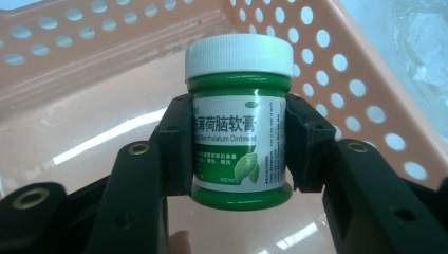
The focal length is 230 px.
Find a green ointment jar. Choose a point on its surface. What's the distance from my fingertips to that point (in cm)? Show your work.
Where the fingertips would meet: pixel (234, 117), depth ≈ 10.8 cm
Green ointment jar: pixel (238, 64), depth ≈ 6.8 cm
Ahead = object depth - fingertip depth = 6.8 - 10.8 = -4.0 cm
Right of the fingertips ≈ -0.1 cm
Down from the fingertips ≈ -1.4 cm
Total distance = sqrt(ahead^2 + right^2 + down^2) = sqrt((-4.0)^2 + (-0.1)^2 + (-1.4)^2) = 4.2 cm
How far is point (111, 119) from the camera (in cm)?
16.0
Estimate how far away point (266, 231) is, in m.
0.15
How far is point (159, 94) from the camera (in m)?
0.17
